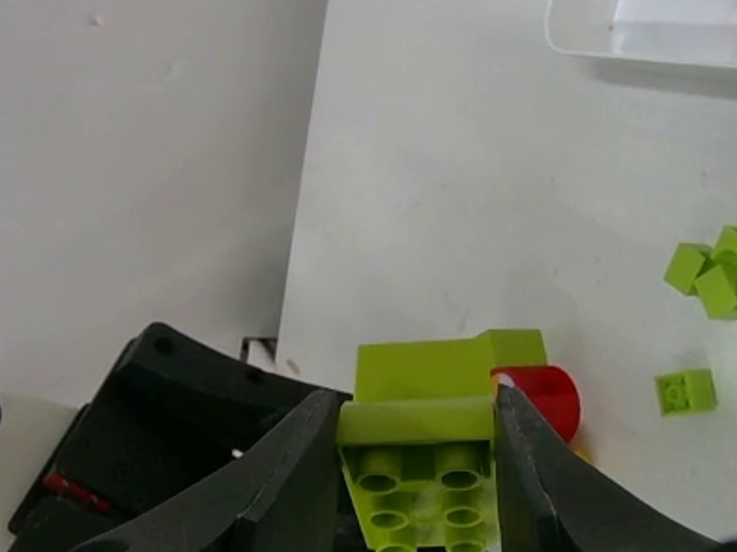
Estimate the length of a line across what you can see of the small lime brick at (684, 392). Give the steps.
Actual span ≈ 2.0 cm
Edges: (659, 397), (713, 388)
Span in the image = √((713 − 659)² + (397 − 388)²) = 55 px
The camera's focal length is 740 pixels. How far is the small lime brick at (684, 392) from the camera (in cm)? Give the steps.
Distance = focal length × actual span / span in the image = 740 × 2.0 / 55 = 26.9 cm
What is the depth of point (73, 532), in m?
0.193
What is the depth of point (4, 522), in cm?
19.9
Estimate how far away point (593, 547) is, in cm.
7.1
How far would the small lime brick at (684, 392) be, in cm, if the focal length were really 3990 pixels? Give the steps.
Distance = focal length × actual span / span in the image = 3990 × 2.0 / 55 = 145.1 cm
